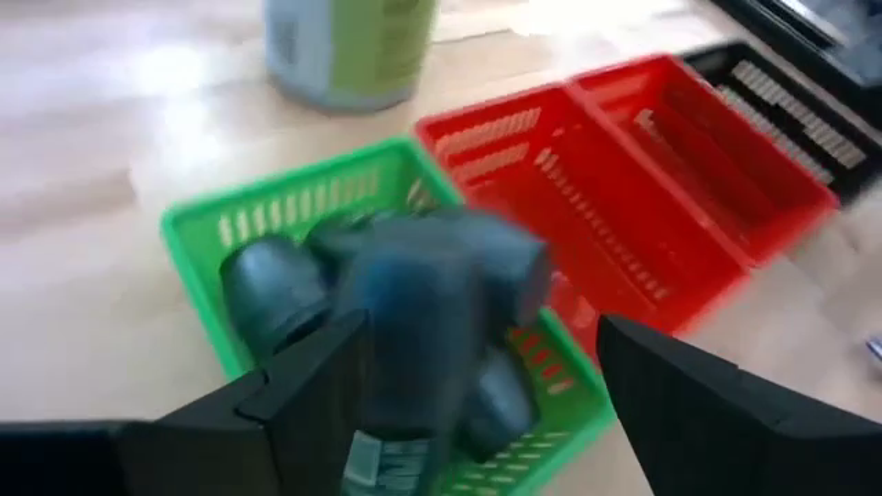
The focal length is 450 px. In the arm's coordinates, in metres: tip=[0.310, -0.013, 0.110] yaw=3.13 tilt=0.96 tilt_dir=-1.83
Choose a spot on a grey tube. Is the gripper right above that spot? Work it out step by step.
Grey tube: at (412, 310)
Spot straight below the gripper: (452, 361)
Gap right in the picture ~ -0.014 m
Gap up in the picture ~ 0.011 m
Picture right, in the arm's axes = (cos(yaw), sin(yaw)) = (cos(3.13), sin(3.13)) = (-1.000, 0.012)
Picture up, in the arm's axes = (-sin(yaw), cos(yaw)) = (-0.012, -1.000)
Move = gap right * picture right + gap up * picture up = -0.014 * (-1.000, 0.012) + 0.011 * (-0.012, -1.000) = (0.014, -0.011) m
New position = tip + move = (0.310, -0.013) + (0.014, -0.011) = (0.324, -0.024) m
Distance to move = sqrt(0.014**2 + (-0.011)**2) = 0.018 m
Lined up (within 0.02 m)? 0.018 < 0.02, so yes
